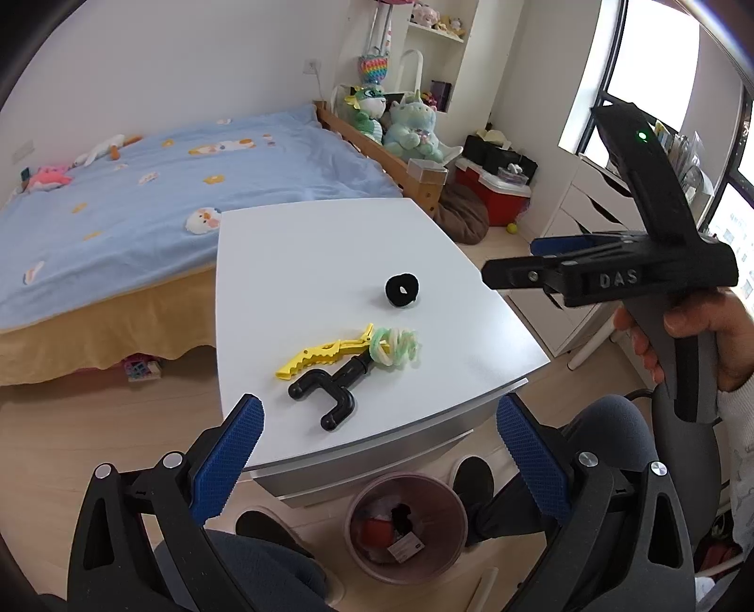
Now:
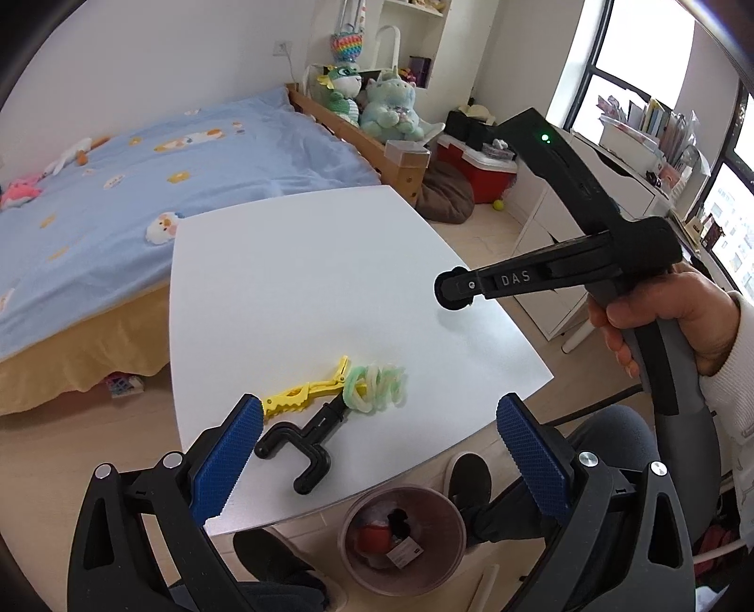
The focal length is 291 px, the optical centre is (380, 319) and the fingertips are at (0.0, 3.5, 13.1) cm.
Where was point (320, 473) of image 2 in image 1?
[345, 412]
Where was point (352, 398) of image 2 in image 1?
[377, 351]
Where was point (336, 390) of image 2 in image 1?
[363, 347]
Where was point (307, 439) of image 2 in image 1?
[337, 383]
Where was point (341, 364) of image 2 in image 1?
[368, 329]
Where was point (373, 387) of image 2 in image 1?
[394, 345]
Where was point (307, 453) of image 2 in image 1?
[335, 396]
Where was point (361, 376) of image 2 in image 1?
[384, 337]
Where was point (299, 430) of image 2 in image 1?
[329, 376]
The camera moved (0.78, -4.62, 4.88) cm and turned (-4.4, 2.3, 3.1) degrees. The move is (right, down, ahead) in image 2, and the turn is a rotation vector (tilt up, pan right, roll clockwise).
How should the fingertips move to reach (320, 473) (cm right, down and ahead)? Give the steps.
Same point in image 1: (345, 412)
Lens distortion: too large to triangulate
Estimated depth ≈ 17.2 cm
Right of the camera ≈ -4.0 cm
Down from the camera ≈ 10.3 cm
Offset = (right, down, depth) - fingertips = (-4.0, 10.3, 17.2) - (0.0, 3.5, 13.1) = (-4.0, 6.8, 4.1) cm
Is that point where the fingertips would close? no
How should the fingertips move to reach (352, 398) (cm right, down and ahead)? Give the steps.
Same point in image 1: (377, 351)
Lens distortion: small
With the camera's turn undone = (377, 351) rotated by (4.4, -2.3, -3.1) degrees = (366, 329)
Parallax in y = 329 - 398 = -69 px
Pixels from centre = 329 - 319 = 10 px
Depth = (focal length * move down - pixels from centre * move ahead) / parallax = (291 * (-4.62) - 10 * 4.88) / (-69) = (-1344.42 - 48.8) / (-69) = -1393.22 / (-69) = 20.2 cm
Right of the camera ≈ -2.0 cm
Down from the camera ≈ 5.6 cm
Offset = (right, down, depth) - fingertips = (-2.0, 5.6, 20.2) - (0.0, 3.5, 13.1) = (-2.0, 2.1, 7.1) cm
Is that point where the fingertips would close? no
